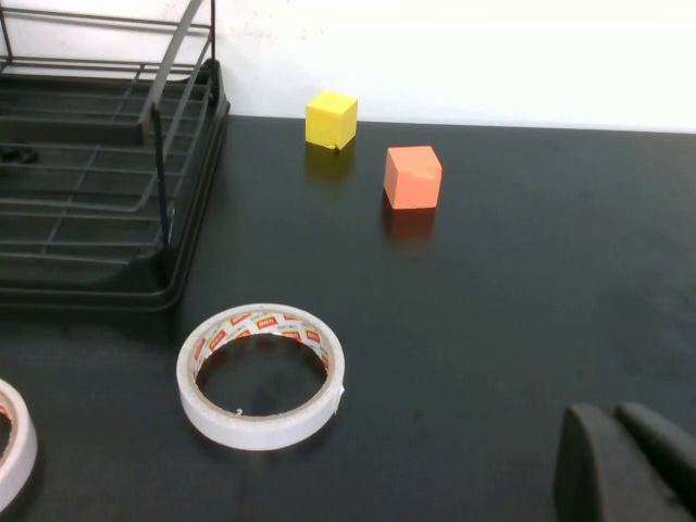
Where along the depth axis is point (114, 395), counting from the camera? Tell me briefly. 15.1 in.
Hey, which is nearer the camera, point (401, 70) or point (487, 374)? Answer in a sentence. It's point (487, 374).
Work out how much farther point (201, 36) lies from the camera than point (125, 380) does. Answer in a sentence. It's 10.4 in farther away.
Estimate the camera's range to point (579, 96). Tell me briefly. Maybe 28.0 in.
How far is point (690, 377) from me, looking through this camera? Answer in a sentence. That's 17.0 in.
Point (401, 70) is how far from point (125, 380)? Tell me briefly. 17.4 in
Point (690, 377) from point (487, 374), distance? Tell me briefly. Close to 5.3 in.
